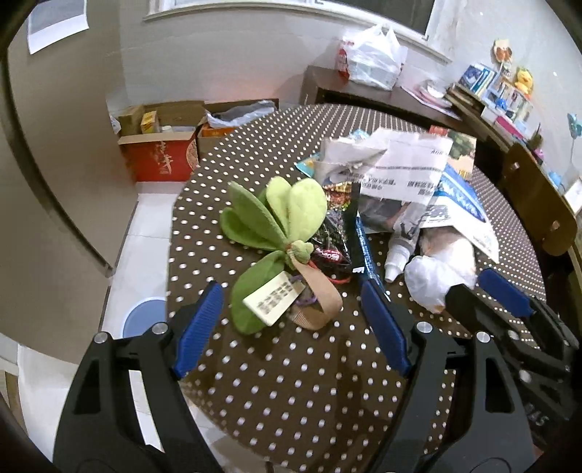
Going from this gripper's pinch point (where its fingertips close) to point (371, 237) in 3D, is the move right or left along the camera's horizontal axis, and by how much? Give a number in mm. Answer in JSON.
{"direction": "right", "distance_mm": 70}

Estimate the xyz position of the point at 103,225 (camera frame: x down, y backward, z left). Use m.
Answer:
(0.005, -0.675, 0.780)

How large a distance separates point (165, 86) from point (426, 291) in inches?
52.19

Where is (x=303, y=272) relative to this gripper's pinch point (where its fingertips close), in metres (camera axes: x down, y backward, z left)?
(-0.003, -0.013, -0.007)

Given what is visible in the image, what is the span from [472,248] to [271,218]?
17.2cm

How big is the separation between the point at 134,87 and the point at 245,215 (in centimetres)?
131.4

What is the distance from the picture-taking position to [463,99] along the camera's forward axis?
0.78 metres

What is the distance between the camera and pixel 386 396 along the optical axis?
108 millimetres

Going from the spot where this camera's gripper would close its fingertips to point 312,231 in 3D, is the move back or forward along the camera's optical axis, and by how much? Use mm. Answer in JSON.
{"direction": "forward", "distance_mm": 34}

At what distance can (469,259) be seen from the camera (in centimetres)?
14.0

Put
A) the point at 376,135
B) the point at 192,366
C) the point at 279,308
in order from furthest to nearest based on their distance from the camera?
the point at 376,135 > the point at 279,308 > the point at 192,366

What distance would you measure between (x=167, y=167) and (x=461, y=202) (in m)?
1.24

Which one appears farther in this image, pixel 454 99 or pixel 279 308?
pixel 454 99

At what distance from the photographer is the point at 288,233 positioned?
15.7cm

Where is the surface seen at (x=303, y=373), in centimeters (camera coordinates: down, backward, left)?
(9.1, -11.4, -0.6)

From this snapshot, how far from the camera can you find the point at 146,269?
0.81 meters

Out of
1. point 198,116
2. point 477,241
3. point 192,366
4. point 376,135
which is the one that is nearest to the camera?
point 192,366

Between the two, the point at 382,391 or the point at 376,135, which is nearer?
the point at 382,391

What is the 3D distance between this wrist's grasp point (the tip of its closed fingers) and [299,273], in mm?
23

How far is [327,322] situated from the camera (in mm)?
137

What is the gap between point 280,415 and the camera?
0.311ft

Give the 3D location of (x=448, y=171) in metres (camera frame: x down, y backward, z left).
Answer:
(-0.058, -0.202, -0.174)

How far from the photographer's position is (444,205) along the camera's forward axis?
6.33 inches

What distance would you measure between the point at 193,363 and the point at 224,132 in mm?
982

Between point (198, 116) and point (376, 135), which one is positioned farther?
point (198, 116)

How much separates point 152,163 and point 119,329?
0.84 meters

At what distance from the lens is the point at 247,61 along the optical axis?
85.1 cm
